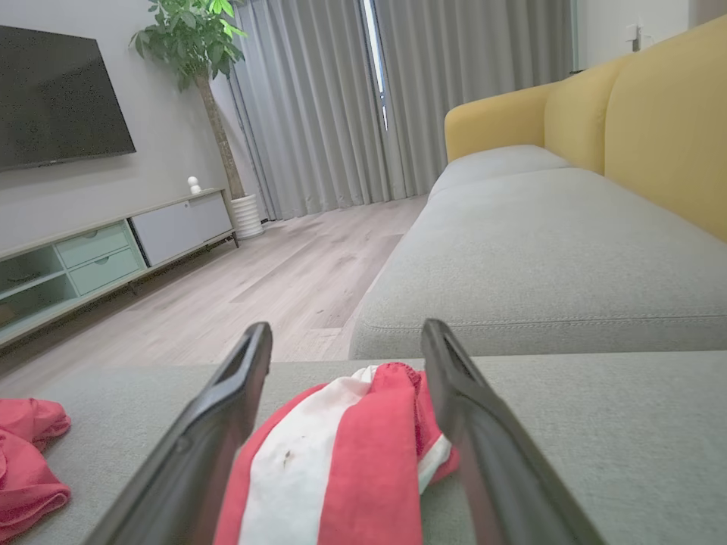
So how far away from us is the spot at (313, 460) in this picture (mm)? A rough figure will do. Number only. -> 157
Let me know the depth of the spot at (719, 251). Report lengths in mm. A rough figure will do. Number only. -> 519
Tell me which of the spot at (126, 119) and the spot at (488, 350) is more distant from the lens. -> spot at (126, 119)
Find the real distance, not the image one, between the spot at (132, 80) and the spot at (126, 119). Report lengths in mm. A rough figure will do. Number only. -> 321
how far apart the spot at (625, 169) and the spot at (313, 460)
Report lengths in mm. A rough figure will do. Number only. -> 1253
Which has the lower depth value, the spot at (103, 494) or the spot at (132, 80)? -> spot at (103, 494)
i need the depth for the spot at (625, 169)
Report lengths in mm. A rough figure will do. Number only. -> 1090
